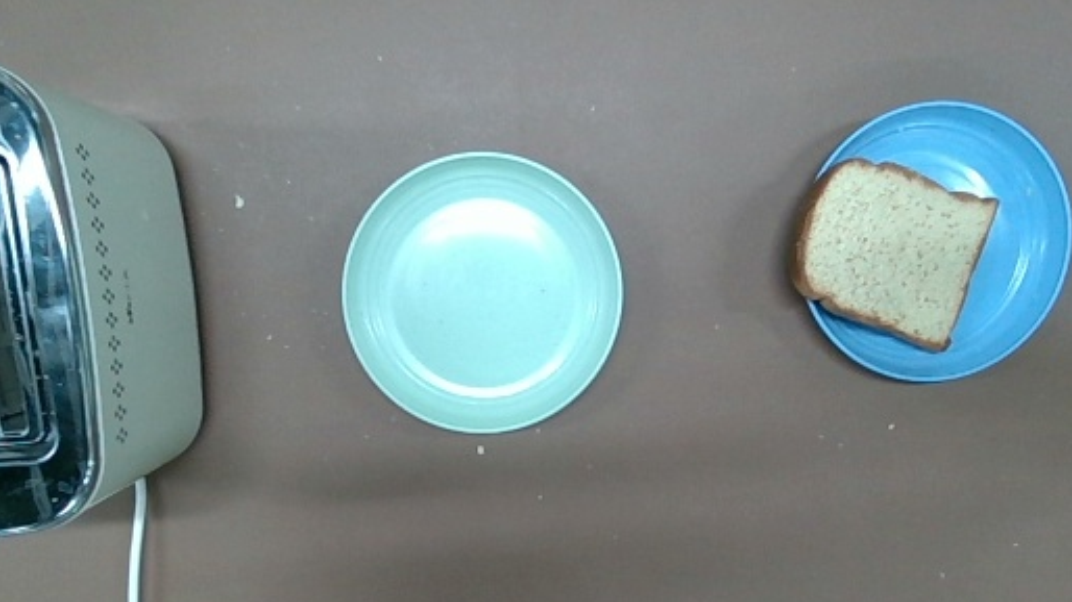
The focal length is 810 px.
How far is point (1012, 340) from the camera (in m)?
0.580
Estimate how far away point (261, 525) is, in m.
0.616
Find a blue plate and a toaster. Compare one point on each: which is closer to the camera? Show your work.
Blue plate: pixel (970, 148), depth ≈ 57.6 cm
Toaster: pixel (34, 201), depth ≈ 40.5 cm
Compare the depths: 40.5 < 57.6
Closer: toaster
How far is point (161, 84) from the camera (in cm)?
56.9
